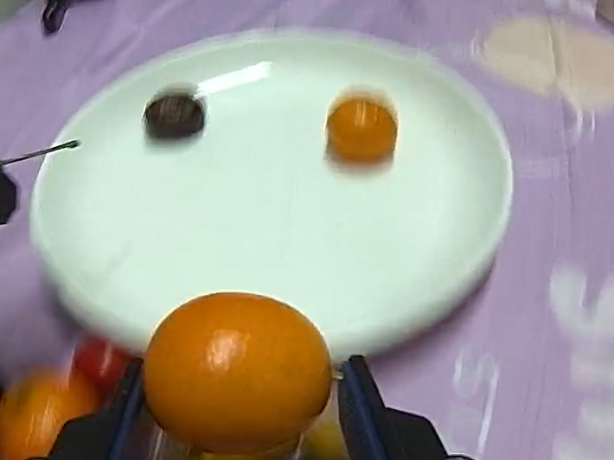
The plate at (139, 224) is at a depth of 28.5 centimetres.
The orange at (236, 368) measures 3.9 centimetres across.
